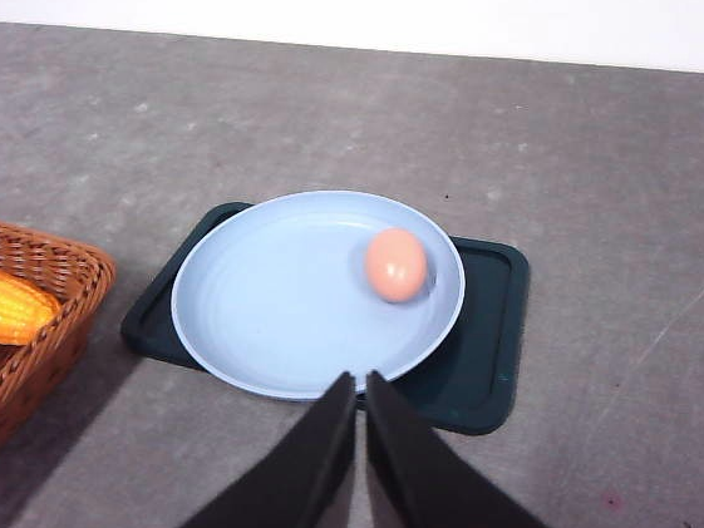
> Given pixel (545, 284) and pixel (635, 501), return the one farther from the camera.
(A) pixel (545, 284)
(B) pixel (635, 501)
A
> Is it the case that pixel (658, 424) lies farther from the camera than pixel (551, 137)?
(A) Yes
(B) No
B
> From where this photo was taken, how far away is pixel (345, 217)?
(A) 184 mm
(B) 454 mm
(C) 289 mm
(D) 714 mm
B
> Which is farther away in this picture, pixel (310, 127) or pixel (467, 384)?
(A) pixel (467, 384)
(B) pixel (310, 127)
B
> distance from pixel (345, 217) to pixel (635, 501)?
(A) 144 mm
(B) 271 mm
B
> Estimate the real-world distance between pixel (551, 137) and pixel (467, 384).
(A) 311 mm
(B) 737 mm
(C) 1134 mm
(D) 479 mm
A
